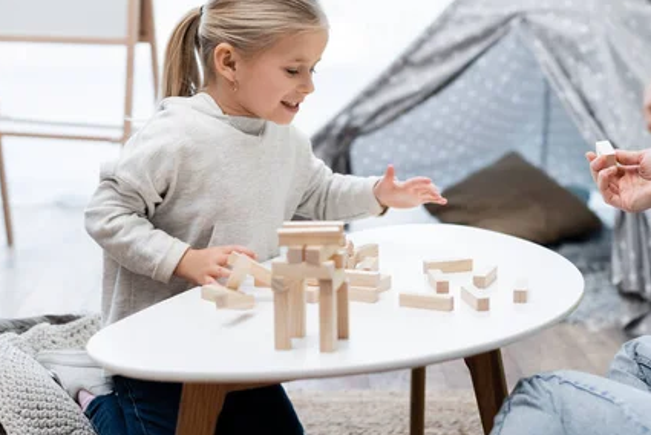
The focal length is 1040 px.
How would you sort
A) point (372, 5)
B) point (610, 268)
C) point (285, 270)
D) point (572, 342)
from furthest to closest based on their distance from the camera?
point (372, 5) > point (610, 268) > point (572, 342) > point (285, 270)

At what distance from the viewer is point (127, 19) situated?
2.92 metres

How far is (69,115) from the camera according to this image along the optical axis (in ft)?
12.5

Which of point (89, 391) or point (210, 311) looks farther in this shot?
point (89, 391)

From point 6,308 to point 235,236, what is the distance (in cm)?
133

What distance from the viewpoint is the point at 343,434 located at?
74.9 inches

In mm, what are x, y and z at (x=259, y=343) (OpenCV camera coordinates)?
(-70, 135, 1121)

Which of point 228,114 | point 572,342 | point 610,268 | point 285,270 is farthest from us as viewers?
point 610,268

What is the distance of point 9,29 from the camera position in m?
3.02

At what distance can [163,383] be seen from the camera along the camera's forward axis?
1.46 metres

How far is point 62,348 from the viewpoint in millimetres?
1731

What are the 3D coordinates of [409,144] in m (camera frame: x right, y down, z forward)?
(0.26, -0.23, 3.24)

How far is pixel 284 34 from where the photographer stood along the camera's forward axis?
58.0 inches

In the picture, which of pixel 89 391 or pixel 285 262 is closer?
pixel 285 262

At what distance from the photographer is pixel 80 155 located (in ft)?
12.9

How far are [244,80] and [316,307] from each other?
16.1 inches

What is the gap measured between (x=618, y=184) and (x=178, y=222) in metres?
0.62

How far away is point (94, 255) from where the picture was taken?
10.3ft

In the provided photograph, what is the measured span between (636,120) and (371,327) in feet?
5.99

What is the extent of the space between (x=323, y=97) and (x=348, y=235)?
90.3 inches

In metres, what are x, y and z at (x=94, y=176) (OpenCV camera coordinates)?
(-0.86, -0.15, 3.91)

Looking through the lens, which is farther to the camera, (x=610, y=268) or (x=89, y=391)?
(x=610, y=268)

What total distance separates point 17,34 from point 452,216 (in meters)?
1.37
